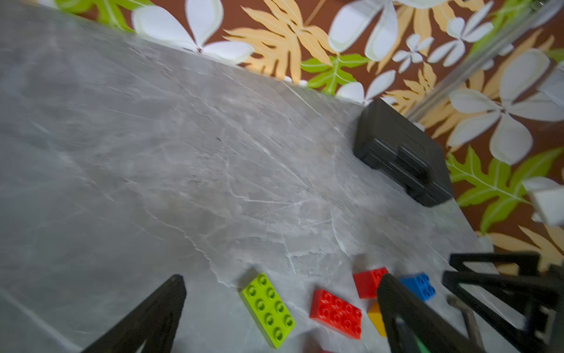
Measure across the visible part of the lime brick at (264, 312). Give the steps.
Actual size ≈ 3.4 cm
Edges: (254, 319), (283, 302)
Size in the image = √((283 − 254)² + (319 − 302)²) = 34 px
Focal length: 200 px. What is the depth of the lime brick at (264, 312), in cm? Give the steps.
Depth = focal length × actual size / size in the image = 200 × 3.4 / 34 = 20.0 cm
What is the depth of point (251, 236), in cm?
26.7
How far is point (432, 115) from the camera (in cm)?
68.7
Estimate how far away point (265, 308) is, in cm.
21.3
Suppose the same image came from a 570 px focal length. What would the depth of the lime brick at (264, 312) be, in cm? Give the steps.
Depth = focal length × actual size / size in the image = 570 × 3.4 / 34 = 57.0 cm
